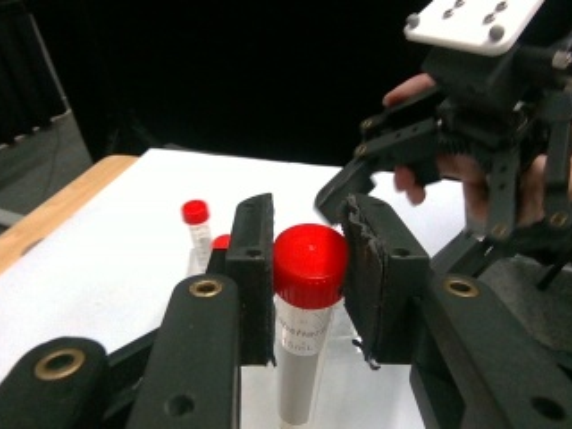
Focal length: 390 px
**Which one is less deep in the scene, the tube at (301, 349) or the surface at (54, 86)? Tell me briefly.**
The tube at (301, 349), I think.

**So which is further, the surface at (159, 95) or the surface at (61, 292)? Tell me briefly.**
The surface at (159, 95) is further.

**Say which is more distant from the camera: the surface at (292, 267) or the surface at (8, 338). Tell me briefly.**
I think the surface at (8, 338).

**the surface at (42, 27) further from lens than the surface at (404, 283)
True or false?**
true

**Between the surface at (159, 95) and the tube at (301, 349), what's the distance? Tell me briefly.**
I'd say 53 in.

